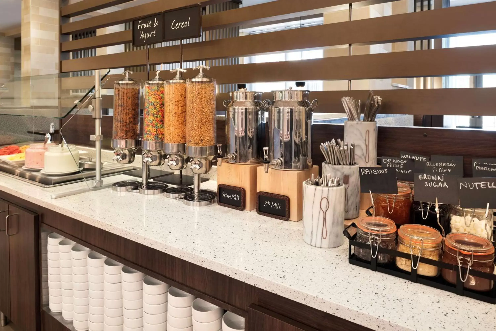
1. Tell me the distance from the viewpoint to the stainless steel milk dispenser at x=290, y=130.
It's roughly 174 cm from the lens.
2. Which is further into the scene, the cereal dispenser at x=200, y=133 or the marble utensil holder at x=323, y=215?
The cereal dispenser is more distant.
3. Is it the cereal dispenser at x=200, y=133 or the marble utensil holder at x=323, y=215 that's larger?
The cereal dispenser is the larger one.
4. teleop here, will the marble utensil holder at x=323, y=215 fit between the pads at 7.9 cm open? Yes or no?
no
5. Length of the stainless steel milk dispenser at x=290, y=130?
Somewhere around 29 cm.
